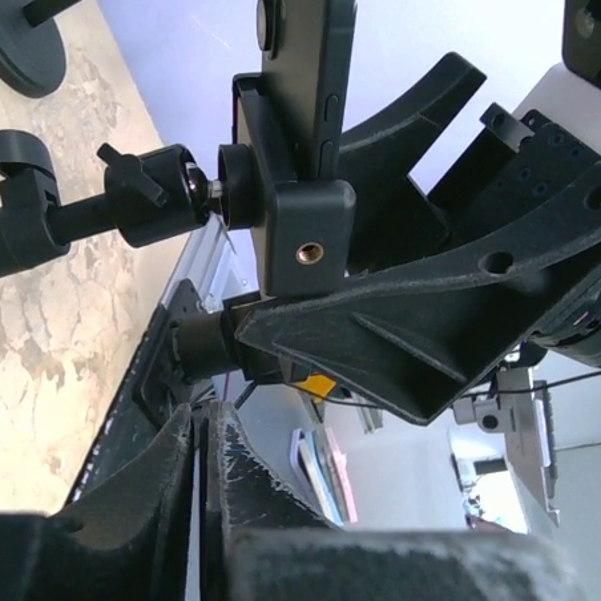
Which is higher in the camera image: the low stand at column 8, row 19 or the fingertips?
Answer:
the low stand at column 8, row 19
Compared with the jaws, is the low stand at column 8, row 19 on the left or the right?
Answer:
left
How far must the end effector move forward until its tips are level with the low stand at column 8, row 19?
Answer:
38.0 centimeters
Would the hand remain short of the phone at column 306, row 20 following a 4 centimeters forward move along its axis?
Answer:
yes
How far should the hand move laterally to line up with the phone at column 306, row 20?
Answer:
2.4 centimeters right
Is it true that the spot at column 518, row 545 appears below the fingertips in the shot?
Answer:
yes
